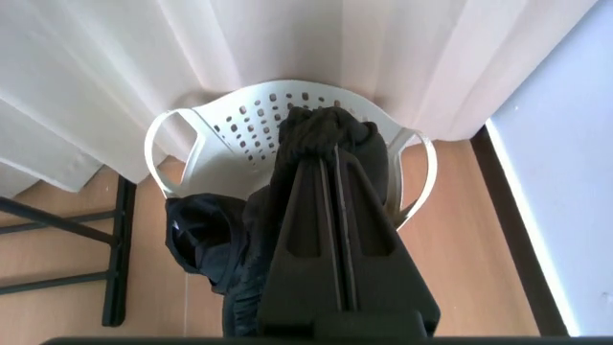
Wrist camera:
depth order the spot at (552, 22) vs the spot at (133, 262) - farther	spot at (133, 262)
depth order the spot at (484, 85) vs the spot at (352, 18) - farther	spot at (484, 85)
straight-line distance the spot at (111, 172) to the spot at (552, 22) (cm)	110.7
